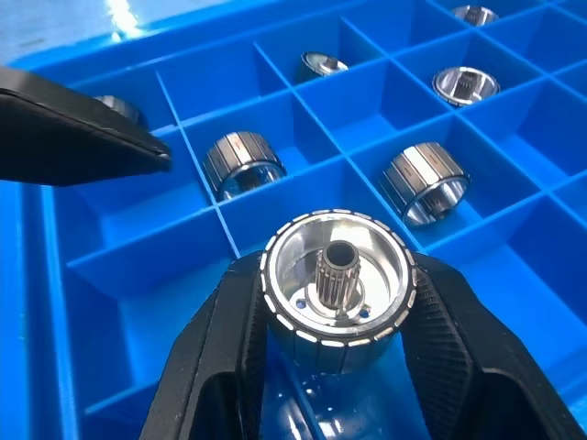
How do the surface at [33, 423] and the surface at [531, 96] compare, which is closer to the camera?
=> the surface at [33, 423]
Which object, the metal roller near [337, 285] or the surface at [207, 170], has more distance to the camera?
=> the surface at [207, 170]
